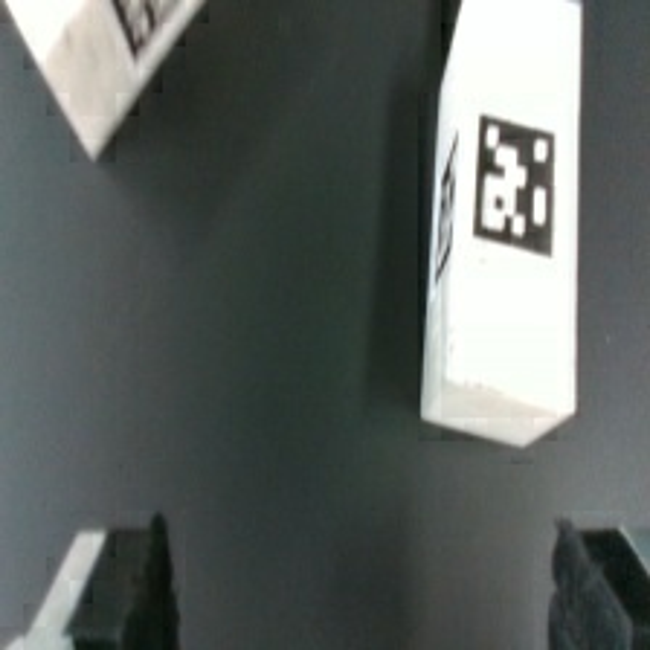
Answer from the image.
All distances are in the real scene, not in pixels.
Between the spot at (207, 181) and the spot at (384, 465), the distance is 7.5 cm.
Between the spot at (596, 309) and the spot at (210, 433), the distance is 12.1 cm.
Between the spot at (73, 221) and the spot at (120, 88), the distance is 2.8 cm.
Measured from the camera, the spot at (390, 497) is 13.4 cm away.
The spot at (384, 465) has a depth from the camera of 13.5 cm.
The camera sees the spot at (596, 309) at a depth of 14.4 cm.
